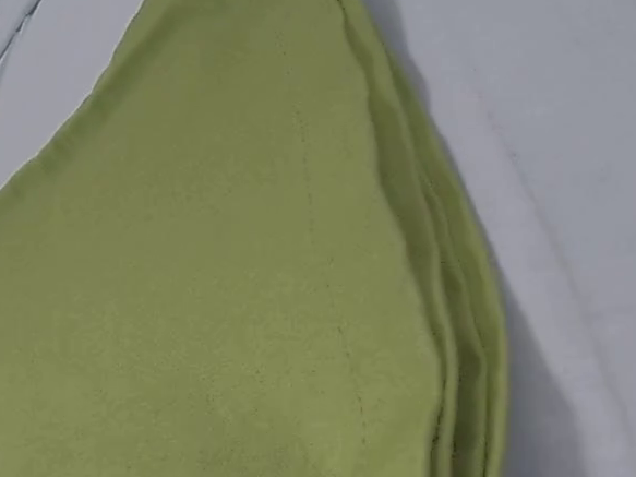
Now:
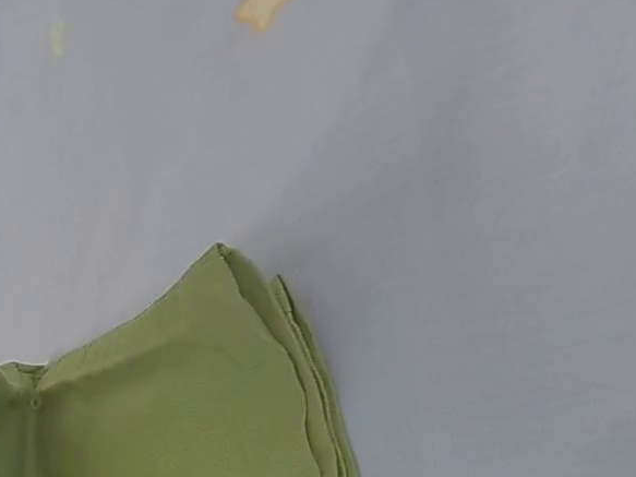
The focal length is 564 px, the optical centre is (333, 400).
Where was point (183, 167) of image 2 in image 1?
out of view
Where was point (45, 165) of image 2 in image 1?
out of view
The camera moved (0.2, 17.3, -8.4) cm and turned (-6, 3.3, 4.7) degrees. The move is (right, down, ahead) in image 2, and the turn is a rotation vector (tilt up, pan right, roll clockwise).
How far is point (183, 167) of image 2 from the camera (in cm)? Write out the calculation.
Same point in image 1: out of view, so can't triangulate
Depth ≈ 23.9 cm
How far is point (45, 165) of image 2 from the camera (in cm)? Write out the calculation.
Same point in image 1: out of view, so can't triangulate
Depth ≈ 32.9 cm
